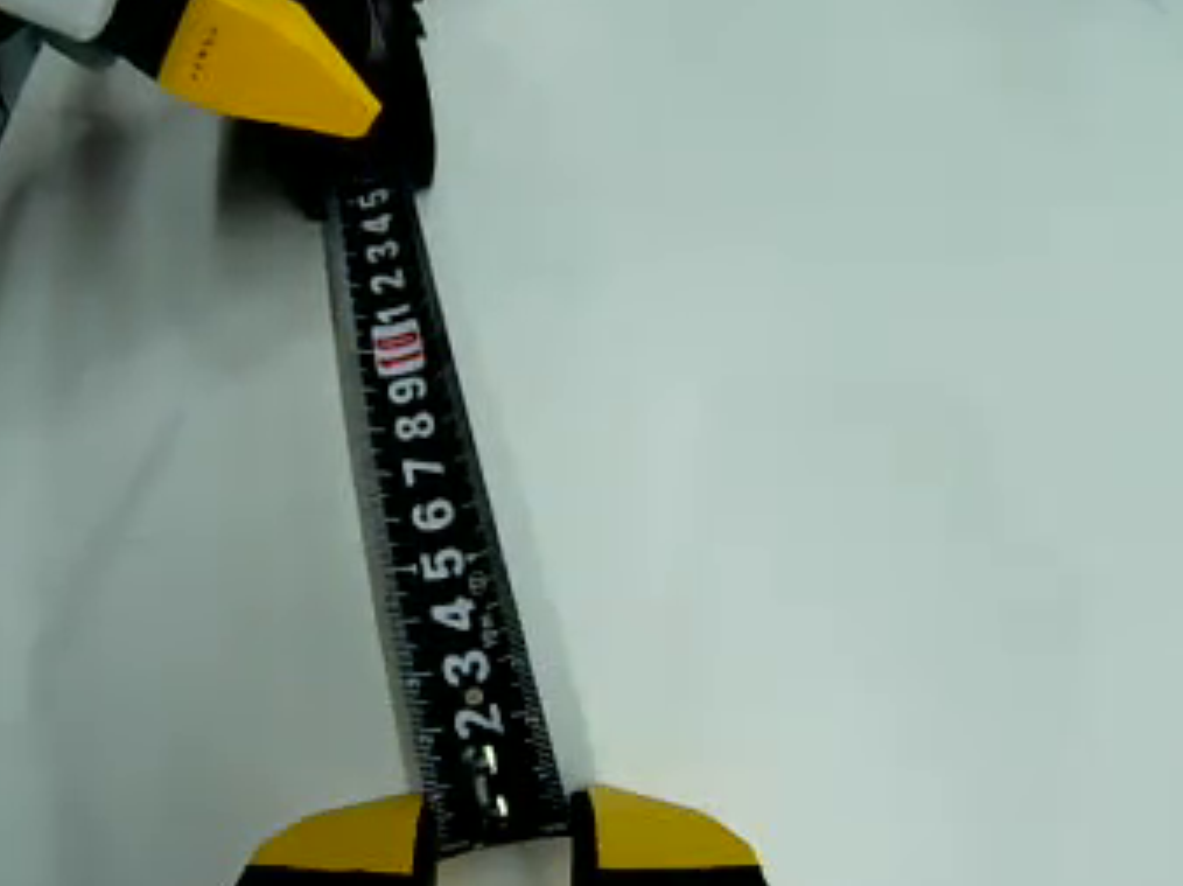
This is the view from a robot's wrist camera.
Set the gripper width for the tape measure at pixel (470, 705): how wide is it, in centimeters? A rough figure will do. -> ~2 cm.
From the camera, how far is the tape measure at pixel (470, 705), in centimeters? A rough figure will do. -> ~11 cm.
